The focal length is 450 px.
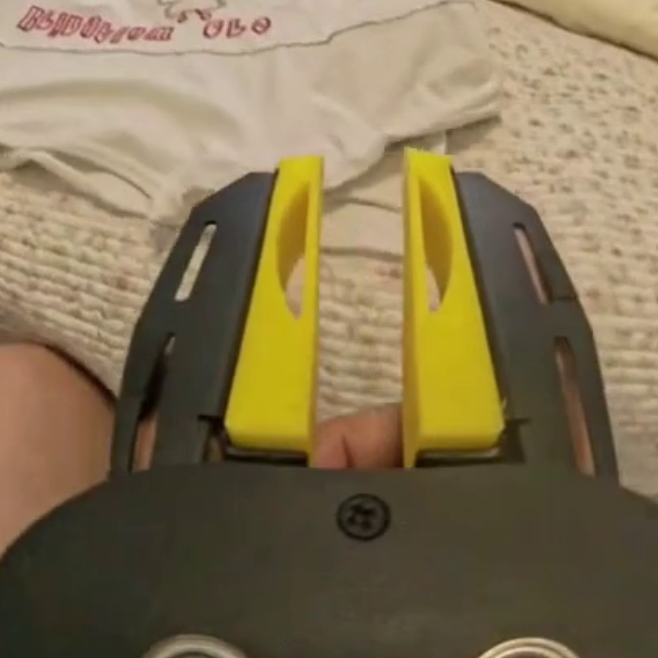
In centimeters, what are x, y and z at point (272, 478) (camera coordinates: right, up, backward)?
(-0.7, -1.9, -5.9)

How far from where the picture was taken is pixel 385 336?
0.928 ft

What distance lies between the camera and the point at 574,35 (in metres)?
0.41

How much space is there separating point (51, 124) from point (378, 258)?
0.34 meters

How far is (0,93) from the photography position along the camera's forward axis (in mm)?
403

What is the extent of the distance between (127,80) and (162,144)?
128 mm

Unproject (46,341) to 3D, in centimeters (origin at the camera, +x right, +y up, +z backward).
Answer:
(-22.7, -2.5, -34.2)

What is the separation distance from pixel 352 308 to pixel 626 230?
0.20 m

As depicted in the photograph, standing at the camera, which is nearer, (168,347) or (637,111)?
(168,347)

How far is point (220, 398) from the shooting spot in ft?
0.24

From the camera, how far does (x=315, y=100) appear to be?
0.37 metres

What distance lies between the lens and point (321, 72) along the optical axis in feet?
1.28

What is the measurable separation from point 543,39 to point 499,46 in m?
0.06

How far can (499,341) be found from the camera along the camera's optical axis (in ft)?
0.24

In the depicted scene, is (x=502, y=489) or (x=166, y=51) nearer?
(x=502, y=489)

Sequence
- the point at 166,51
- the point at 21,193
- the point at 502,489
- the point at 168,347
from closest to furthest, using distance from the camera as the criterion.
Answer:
the point at 502,489
the point at 168,347
the point at 21,193
the point at 166,51

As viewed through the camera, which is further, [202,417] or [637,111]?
[637,111]

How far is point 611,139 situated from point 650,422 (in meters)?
0.24

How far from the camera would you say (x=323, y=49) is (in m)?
0.40

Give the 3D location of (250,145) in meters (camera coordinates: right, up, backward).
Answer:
(-0.067, 0.145, -0.347)

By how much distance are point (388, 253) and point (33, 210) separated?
28.2cm

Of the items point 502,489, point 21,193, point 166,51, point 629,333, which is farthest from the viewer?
point 166,51

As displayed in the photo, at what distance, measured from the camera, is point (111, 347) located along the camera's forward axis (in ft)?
1.02
